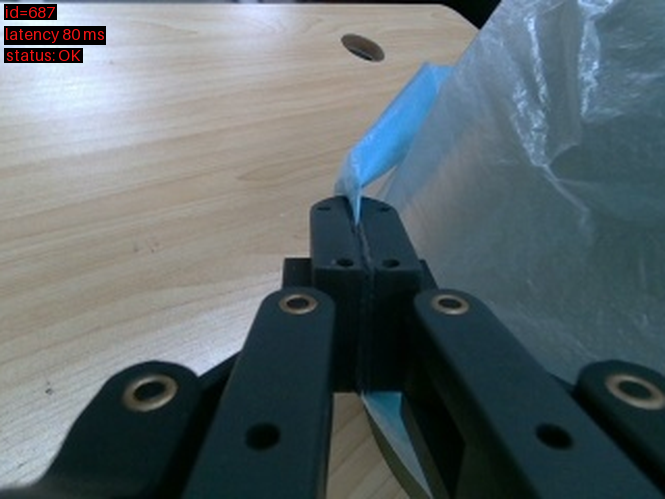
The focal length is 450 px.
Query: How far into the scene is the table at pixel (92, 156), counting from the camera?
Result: around 26.1 cm
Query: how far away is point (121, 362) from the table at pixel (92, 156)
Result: around 13.2 cm
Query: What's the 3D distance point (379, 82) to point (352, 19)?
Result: around 12.0 cm
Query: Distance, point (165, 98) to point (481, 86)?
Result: around 23.7 cm
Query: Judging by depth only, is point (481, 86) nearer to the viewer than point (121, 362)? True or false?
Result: true
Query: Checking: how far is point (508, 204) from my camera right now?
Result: around 14.4 cm
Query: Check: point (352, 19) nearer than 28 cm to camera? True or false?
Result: false
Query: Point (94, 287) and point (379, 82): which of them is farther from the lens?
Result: point (379, 82)
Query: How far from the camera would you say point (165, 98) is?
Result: around 31.4 cm
